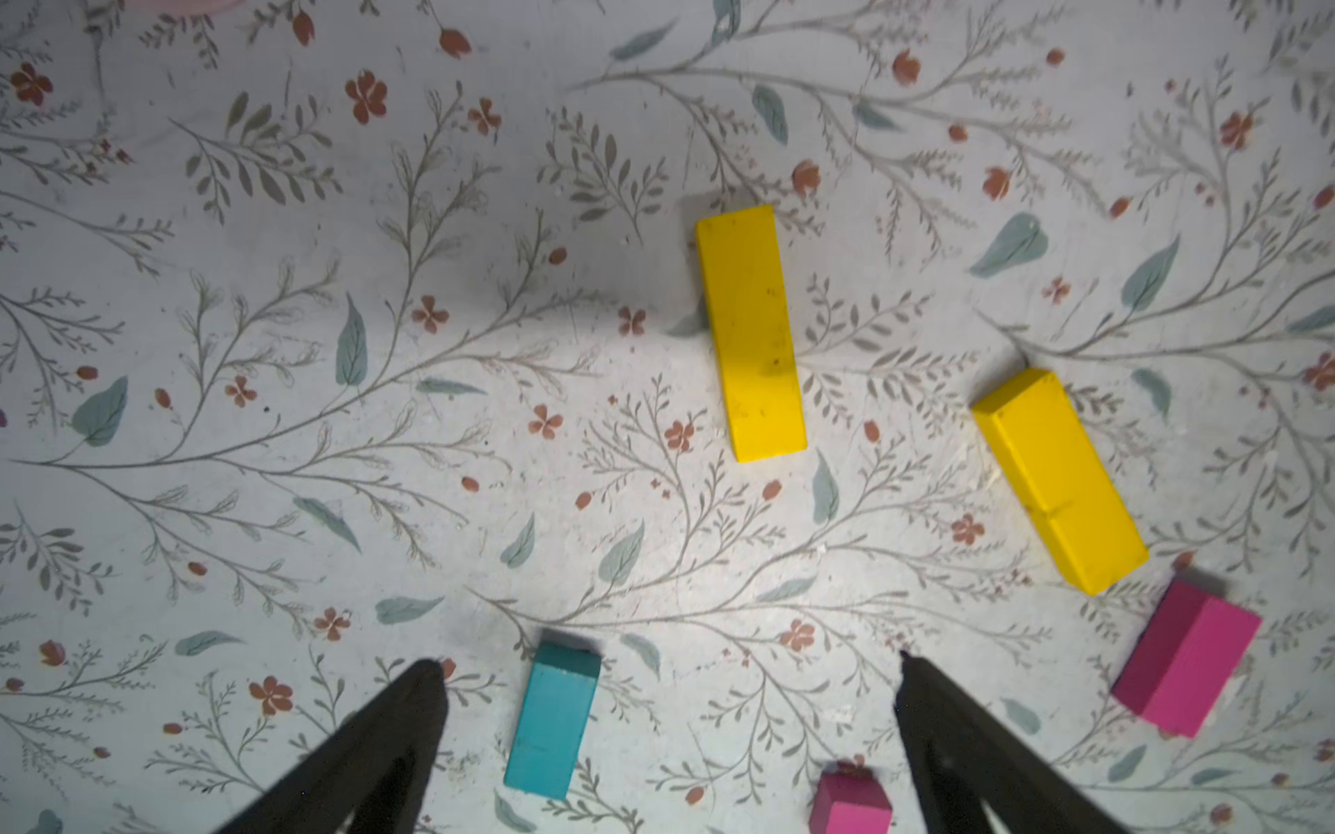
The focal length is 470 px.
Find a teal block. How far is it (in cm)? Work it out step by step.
Pixel: (553, 721)
Edges: (521, 707), (586, 724)
Span in the image = √((586 − 521)² + (724 − 707)²) = 67 px
Physical span ≈ 2.9 cm
Depth = focal length × physical span / span in the image = 470 × 2.9 / 67 = 20.3 cm
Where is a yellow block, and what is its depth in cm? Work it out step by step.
Pixel: (751, 331)
Edges: (712, 340), (790, 329)
Span in the image = √((790 − 712)² + (340 − 329)²) = 79 px
Physical span ≈ 3.0 cm
Depth = focal length × physical span / span in the image = 470 × 3.0 / 79 = 17.8 cm
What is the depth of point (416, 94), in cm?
17.7
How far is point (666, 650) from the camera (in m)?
0.212
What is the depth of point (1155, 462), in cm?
20.3
